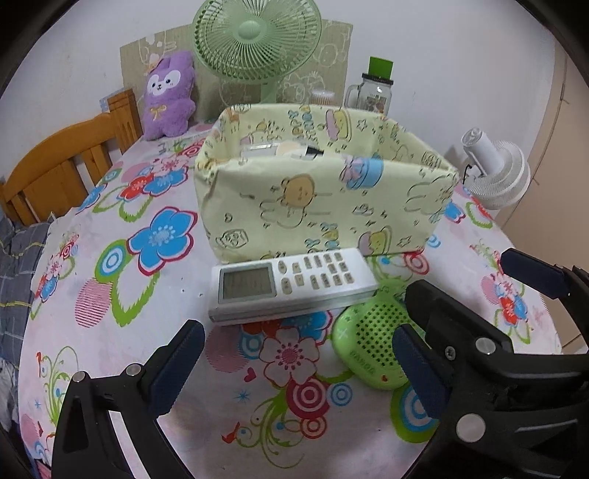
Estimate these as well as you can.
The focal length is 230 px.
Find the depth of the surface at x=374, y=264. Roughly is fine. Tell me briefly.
It's about 20 cm away.

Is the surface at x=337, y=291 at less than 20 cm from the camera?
Yes.

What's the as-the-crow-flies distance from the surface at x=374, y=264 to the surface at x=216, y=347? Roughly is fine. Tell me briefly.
~15 cm

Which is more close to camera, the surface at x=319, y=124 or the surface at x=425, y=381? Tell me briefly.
I'd say the surface at x=425, y=381.

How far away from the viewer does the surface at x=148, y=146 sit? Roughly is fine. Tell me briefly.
The surface at x=148, y=146 sits about 38 cm away.

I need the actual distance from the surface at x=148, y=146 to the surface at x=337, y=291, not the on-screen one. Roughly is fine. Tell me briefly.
Around 50 cm, point to point.

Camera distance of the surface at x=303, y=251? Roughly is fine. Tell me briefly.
Looks like 18 cm.

